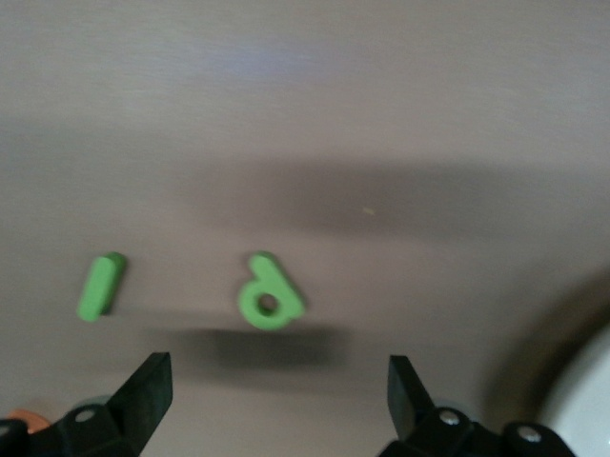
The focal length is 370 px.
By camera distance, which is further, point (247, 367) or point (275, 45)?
point (247, 367)

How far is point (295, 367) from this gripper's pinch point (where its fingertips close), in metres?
0.015

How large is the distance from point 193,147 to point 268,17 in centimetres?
5.7

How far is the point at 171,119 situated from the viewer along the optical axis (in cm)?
14.6

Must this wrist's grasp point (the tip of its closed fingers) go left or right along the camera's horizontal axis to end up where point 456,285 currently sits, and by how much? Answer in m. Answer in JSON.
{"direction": "right", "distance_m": 0.078}

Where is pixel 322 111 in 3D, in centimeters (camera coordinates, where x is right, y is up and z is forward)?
(0.6, 4.7, 14.6)

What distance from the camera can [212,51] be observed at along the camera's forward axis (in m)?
0.139

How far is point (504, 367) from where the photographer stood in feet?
0.580

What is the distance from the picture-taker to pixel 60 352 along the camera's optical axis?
0.173m

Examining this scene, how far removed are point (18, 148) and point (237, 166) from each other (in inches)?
3.49

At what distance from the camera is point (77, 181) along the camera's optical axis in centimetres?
15.2

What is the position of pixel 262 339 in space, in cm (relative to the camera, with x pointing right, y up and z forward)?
(-2.1, -5.1, 17.2)

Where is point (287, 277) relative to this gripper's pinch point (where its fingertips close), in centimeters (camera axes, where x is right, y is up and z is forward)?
(0.2, 3.9, 0.0)

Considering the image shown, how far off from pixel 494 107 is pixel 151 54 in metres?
0.135

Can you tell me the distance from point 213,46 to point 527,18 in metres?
0.119

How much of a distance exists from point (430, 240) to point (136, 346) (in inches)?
5.64

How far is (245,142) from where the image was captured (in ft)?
0.487

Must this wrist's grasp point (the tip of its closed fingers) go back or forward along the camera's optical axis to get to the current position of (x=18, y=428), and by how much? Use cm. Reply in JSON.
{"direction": "back", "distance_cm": 5.3}

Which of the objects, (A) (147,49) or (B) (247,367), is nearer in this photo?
(A) (147,49)

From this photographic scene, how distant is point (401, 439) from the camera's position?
128 mm

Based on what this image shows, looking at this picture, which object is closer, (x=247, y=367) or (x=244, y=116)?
(x=244, y=116)

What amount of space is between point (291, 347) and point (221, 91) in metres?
0.117

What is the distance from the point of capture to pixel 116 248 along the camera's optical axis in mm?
159

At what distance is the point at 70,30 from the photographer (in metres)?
0.137

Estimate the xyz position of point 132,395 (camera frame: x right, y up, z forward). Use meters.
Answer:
(-0.056, -0.053, 0.118)
